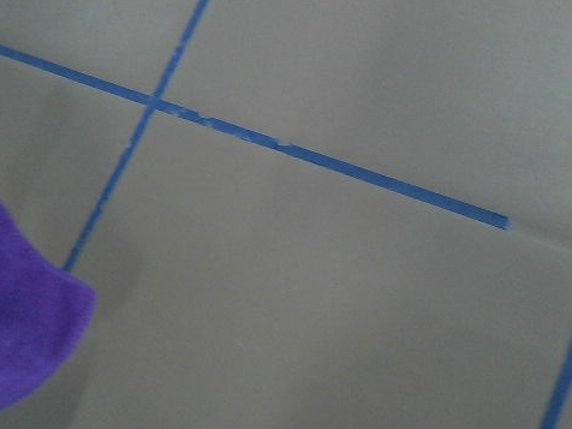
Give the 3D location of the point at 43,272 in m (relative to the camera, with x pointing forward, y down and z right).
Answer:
(0.373, 0.038, -0.160)

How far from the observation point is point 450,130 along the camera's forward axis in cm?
43.8

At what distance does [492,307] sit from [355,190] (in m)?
0.136

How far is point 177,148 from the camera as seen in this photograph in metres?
0.492

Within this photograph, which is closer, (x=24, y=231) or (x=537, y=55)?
(x=537, y=55)

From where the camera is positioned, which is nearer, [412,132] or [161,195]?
[412,132]

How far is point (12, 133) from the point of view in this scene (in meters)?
0.538

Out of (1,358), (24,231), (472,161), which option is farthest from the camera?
(24,231)

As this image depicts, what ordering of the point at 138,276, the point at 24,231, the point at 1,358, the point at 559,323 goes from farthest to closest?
the point at 24,231 → the point at 138,276 → the point at 559,323 → the point at 1,358

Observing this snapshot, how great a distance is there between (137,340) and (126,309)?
0.028m

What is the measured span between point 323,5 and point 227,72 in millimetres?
104

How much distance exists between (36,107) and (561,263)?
48.1 cm

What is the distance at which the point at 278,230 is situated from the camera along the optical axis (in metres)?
0.451

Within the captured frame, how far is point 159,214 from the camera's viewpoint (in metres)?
0.480

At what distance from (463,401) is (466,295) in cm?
7.5

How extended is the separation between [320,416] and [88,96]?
35.6 cm

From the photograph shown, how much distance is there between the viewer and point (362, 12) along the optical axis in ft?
1.587

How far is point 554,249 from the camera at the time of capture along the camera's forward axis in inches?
15.64

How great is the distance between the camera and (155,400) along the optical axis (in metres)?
0.438

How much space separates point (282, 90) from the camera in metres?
0.482

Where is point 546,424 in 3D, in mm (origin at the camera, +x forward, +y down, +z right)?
(370, 143, 176)

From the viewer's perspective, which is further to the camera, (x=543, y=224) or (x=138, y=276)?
(x=138, y=276)

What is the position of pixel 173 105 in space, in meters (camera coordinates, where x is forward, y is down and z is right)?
(0.505, -0.098, -0.101)
